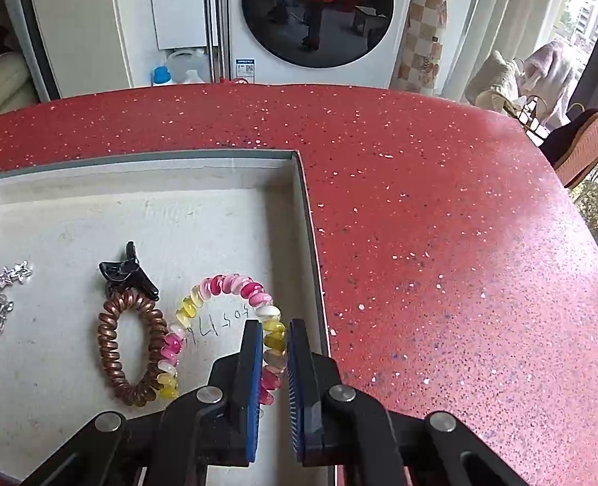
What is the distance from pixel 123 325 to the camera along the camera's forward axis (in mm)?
164

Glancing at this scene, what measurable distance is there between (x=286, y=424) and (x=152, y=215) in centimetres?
16.0

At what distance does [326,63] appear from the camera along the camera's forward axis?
104.9 cm

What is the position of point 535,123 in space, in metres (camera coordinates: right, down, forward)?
(0.605, -0.299, 0.636)

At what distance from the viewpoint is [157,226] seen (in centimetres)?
20.7

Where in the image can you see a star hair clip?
(2,281)

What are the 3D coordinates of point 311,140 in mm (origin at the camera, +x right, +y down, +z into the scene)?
(12, -89, 280)

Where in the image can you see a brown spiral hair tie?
(131, 348)

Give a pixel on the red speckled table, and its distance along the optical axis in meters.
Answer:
[442,257], 0.220 meters

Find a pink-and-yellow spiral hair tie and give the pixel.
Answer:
[227, 295]

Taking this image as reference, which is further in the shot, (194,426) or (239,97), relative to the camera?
(239,97)

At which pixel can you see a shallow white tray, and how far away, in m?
[308, 225], 0.180 m

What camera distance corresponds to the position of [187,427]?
0.198ft

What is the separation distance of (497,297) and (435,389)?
0.087 metres

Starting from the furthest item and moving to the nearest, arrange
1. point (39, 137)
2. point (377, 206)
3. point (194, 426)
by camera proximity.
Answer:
point (39, 137) → point (377, 206) → point (194, 426)

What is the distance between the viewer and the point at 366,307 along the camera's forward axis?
19.2 cm

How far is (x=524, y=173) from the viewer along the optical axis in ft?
0.977

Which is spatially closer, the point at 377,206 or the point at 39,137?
the point at 377,206

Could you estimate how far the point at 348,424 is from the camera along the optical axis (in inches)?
2.65

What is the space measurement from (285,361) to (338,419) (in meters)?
0.056

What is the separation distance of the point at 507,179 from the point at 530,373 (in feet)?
0.645

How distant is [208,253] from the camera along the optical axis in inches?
7.82
